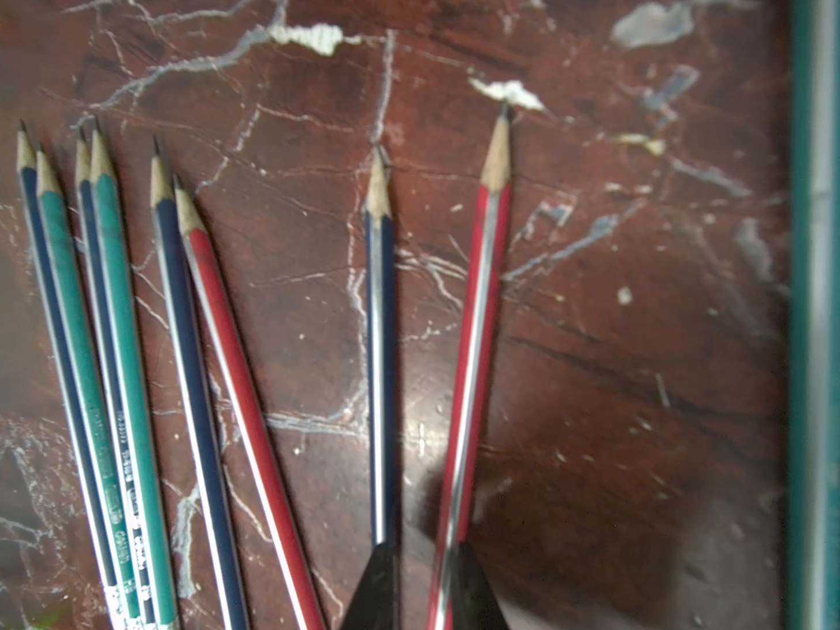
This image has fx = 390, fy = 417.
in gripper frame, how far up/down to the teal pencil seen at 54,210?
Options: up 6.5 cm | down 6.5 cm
up 6.5 cm
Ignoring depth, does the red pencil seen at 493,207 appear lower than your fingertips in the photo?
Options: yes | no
no
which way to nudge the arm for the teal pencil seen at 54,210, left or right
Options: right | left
left
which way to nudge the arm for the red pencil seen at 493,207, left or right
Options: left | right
right
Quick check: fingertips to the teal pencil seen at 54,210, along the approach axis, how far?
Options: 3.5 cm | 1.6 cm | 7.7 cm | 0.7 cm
7.7 cm
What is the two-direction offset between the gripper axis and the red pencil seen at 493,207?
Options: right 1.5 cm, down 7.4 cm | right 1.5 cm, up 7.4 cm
right 1.5 cm, up 7.4 cm
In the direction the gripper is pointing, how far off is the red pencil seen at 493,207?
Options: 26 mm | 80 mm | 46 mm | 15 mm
26 mm
